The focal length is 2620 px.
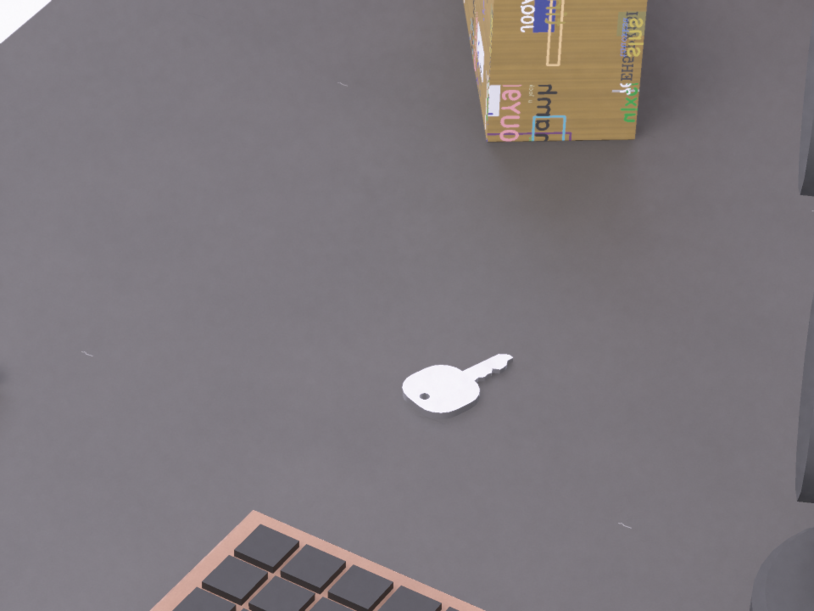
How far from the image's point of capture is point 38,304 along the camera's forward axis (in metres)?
1.032

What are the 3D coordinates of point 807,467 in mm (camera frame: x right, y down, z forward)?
(119, 48, 780)

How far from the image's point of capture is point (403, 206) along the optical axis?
1.093m

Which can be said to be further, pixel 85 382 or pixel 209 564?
pixel 85 382

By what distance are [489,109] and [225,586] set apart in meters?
0.318

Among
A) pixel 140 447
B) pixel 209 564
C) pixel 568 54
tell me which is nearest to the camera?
pixel 209 564

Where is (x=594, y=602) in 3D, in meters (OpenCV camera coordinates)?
(0.065, 0.102, 0.902)

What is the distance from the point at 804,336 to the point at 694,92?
0.182 m

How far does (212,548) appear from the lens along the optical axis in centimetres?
91.9

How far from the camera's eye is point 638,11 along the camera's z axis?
1100mm

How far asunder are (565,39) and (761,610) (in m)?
0.333

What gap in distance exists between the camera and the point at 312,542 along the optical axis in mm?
902

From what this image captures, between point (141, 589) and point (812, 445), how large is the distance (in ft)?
0.828

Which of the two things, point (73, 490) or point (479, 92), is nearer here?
point (73, 490)

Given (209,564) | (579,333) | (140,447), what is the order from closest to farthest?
(209,564), (140,447), (579,333)

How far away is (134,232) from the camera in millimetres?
1073

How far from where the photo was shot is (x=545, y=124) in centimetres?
113.0

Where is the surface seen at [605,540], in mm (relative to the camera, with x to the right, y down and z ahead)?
(70, 83, 928)

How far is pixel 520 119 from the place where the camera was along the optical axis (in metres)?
1.128

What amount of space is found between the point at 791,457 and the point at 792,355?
62mm

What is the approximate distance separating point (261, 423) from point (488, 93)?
21.6 cm

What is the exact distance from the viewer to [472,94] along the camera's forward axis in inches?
45.89

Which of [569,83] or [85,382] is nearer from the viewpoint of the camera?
[85,382]
